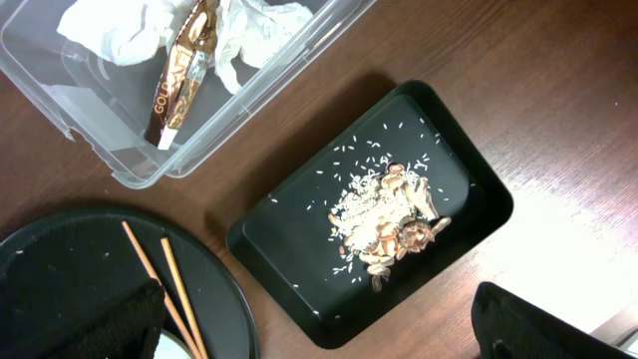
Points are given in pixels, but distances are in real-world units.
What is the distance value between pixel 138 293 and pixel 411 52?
0.36 meters

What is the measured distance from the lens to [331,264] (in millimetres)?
391

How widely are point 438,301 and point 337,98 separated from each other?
0.28 metres

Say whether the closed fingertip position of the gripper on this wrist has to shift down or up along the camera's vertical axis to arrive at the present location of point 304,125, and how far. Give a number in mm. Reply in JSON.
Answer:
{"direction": "up", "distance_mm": 96}

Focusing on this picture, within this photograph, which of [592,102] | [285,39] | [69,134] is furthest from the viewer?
[592,102]

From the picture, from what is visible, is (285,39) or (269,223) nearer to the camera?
(285,39)

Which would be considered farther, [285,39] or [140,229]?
[140,229]

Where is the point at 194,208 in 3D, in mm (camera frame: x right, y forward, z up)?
(-144, 384, -36)

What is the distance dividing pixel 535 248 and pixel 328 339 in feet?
0.90

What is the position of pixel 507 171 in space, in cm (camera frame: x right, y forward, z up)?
(22.5, 37.7, 0.9)

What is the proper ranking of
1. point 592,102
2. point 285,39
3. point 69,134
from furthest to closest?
point 592,102 > point 285,39 > point 69,134

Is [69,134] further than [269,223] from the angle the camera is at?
No

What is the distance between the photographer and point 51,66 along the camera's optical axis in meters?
0.30

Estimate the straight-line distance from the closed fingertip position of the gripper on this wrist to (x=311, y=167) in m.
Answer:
0.28

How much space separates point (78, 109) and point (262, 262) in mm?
245

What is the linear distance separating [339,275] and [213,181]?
0.19 metres

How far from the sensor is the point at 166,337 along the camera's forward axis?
1.306ft

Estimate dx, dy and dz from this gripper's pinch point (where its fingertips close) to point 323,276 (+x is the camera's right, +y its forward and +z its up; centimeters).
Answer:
(0.9, 29.9, -8.5)

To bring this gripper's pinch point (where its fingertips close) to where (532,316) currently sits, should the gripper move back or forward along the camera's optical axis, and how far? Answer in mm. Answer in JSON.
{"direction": "back", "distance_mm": 24}

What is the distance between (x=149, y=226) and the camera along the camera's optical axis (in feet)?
1.25

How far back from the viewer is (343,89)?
364mm

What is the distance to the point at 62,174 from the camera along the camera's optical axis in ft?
1.25

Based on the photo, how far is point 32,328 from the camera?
1.322 feet

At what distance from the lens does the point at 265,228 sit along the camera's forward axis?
0.39 metres

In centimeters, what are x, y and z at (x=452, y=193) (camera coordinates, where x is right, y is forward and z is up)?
(15.8, 37.6, -1.8)

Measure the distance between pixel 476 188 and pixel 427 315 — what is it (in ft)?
0.55

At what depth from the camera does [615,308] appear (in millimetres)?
399
